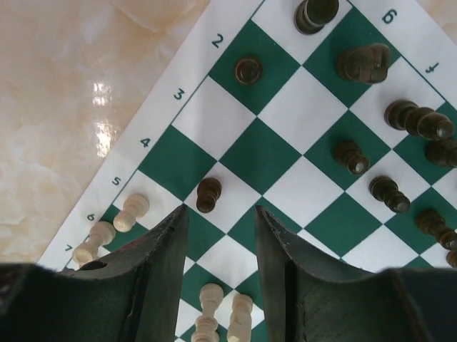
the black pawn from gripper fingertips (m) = 0.02
